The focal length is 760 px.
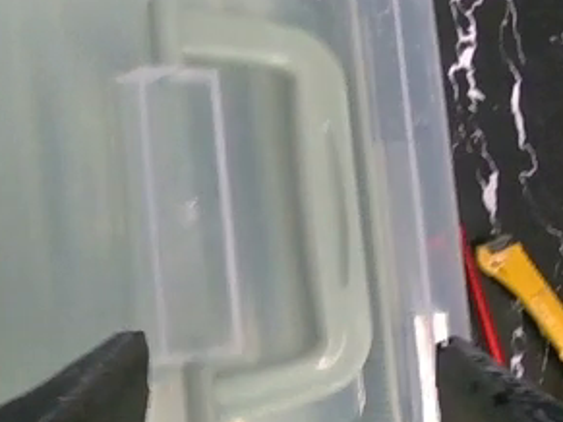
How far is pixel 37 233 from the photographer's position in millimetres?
194

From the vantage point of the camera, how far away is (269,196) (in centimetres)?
22.0

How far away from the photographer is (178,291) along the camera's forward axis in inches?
8.08

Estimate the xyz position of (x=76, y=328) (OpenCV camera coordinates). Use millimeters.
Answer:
(-53, 30, 194)

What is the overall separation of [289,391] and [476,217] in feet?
1.088

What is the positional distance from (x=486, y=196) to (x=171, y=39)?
0.354m

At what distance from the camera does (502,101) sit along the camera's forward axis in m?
0.538

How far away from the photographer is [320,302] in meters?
0.223

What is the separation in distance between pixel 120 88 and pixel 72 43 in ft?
0.055

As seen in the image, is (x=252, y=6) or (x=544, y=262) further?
(x=544, y=262)

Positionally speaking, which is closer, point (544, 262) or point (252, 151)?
point (252, 151)

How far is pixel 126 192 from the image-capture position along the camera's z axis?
0.666ft

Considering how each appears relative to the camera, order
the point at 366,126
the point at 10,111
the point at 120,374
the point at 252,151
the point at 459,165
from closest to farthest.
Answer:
1. the point at 120,374
2. the point at 10,111
3. the point at 252,151
4. the point at 366,126
5. the point at 459,165

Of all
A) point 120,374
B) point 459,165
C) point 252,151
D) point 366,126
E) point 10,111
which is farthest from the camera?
point 459,165

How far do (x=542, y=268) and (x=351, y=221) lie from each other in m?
0.345

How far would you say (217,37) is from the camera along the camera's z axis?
0.219m

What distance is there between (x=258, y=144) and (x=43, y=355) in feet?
0.272

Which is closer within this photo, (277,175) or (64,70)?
(64,70)

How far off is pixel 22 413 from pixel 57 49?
0.126 m

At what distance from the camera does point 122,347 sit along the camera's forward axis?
130mm

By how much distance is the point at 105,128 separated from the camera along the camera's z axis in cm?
20.3

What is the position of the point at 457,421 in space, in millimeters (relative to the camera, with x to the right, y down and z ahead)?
(29, 35, 122)

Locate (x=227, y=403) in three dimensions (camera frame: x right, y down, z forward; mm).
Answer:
(-15, 53, 207)
